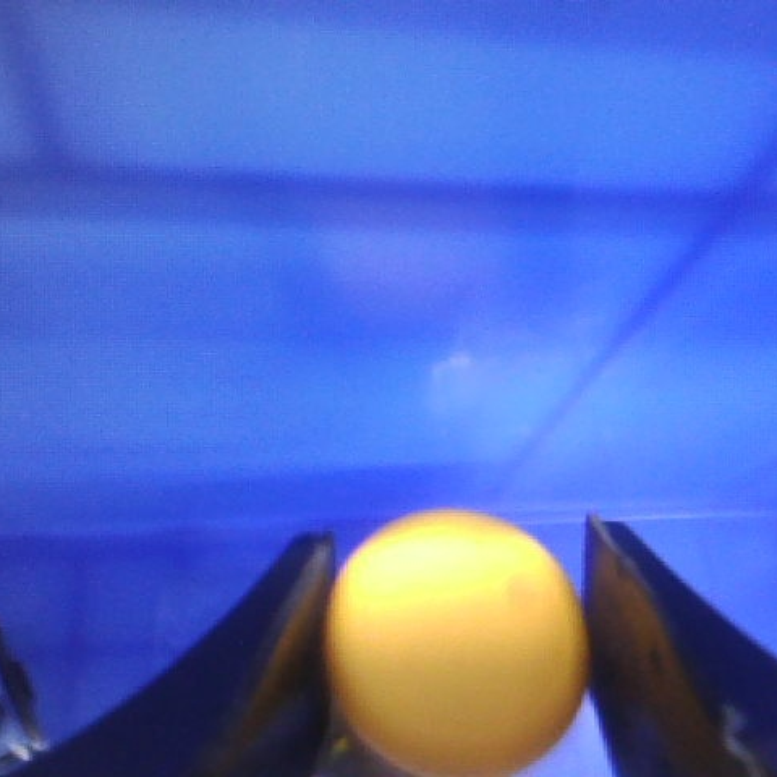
Lateral offset, tool tip to the yellow button near (454,640), in cm?
Answer:
Around 0.1 centimeters to the left.
Estimate the distance between the camera and the yellow button near (454,640). Measure in cm.
Answer:
Estimated at 10.5 centimeters.
